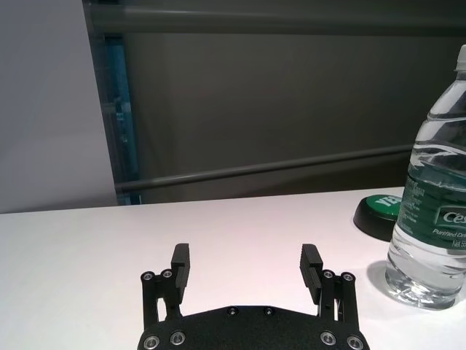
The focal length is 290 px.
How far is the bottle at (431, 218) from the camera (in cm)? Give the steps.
True span ≈ 19.8 cm
Edge pixels: (421, 307), (447, 89)
Span in pixels = √((447 - 421)² + (307 - 89)²) = 220 px
Depth = focal length · true span / span in pixels = 290 · 19.8 / 220 = 26.1 cm
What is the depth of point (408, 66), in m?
1.020
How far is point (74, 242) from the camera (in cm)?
37.5
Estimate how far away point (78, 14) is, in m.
0.393
